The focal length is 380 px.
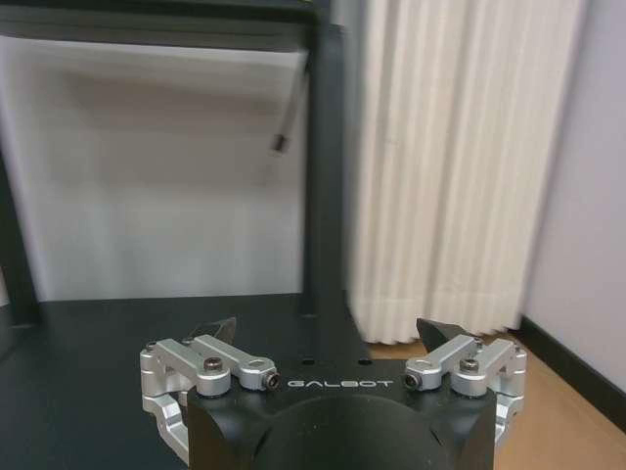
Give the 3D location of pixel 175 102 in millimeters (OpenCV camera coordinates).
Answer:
(-250, -255, 713)

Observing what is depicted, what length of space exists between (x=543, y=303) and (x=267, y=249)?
23.11 inches

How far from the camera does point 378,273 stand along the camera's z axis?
2.399ft

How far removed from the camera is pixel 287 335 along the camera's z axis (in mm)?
693

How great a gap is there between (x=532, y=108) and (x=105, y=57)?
0.76 metres

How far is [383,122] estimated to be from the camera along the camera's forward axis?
0.65 metres

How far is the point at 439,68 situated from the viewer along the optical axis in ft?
2.05

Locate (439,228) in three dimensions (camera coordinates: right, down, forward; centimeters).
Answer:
(24.8, -1.9, 72.8)

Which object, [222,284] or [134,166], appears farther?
[222,284]

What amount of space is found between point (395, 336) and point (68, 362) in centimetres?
58.0

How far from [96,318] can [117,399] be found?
0.24 meters

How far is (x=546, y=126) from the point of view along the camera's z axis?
0.69 m

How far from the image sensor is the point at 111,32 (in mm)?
515

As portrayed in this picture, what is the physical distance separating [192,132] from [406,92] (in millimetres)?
402

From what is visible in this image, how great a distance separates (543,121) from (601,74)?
104 millimetres

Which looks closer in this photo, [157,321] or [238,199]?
[157,321]

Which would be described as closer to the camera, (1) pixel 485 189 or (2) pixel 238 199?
(1) pixel 485 189

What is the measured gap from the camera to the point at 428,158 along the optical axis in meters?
0.67

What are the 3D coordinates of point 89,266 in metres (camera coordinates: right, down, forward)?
(-0.456, 0.059, 0.790)

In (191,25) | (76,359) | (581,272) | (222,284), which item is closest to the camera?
(191,25)

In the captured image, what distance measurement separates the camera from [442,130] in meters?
0.66

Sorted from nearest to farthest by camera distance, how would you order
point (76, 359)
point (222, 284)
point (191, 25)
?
point (191, 25), point (76, 359), point (222, 284)

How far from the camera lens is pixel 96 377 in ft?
1.87
